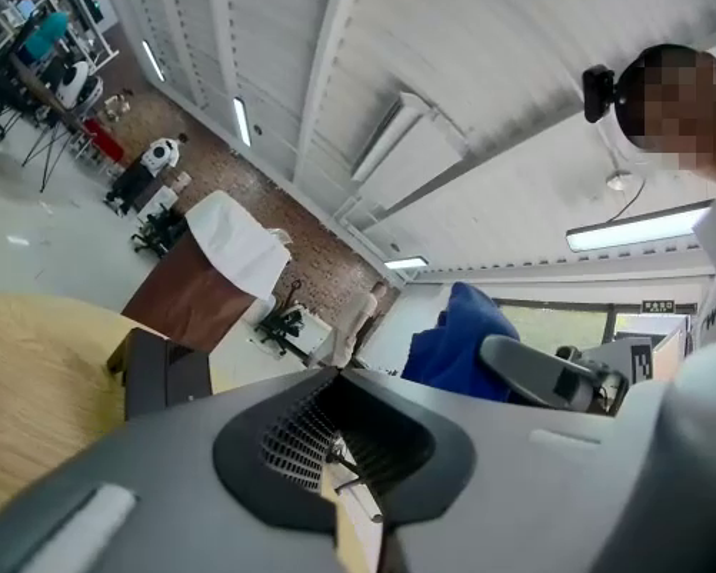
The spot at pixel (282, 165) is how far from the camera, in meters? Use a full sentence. The spot at pixel (282, 165) appears at a camera distance of 3.86 meters.
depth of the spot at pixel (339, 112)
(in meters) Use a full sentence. The z-distance from the camera to the spot at pixel (339, 112) is 2.13 meters.
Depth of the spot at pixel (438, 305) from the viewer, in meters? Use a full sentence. Judging by eye, the spot at pixel (438, 305) is 3.87 meters from the camera.
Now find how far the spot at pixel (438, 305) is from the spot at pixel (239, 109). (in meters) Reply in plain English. Straight-line distance, the spot at pixel (239, 109) to the spot at pixel (438, 305): 4.65 meters.
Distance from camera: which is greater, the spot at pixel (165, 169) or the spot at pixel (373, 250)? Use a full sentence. Comparing the spot at pixel (165, 169) with the spot at pixel (373, 250), the object at greater depth is the spot at pixel (373, 250).
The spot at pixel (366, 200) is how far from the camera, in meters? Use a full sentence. The z-distance from the camera to the spot at pixel (366, 200) is 3.23 meters.
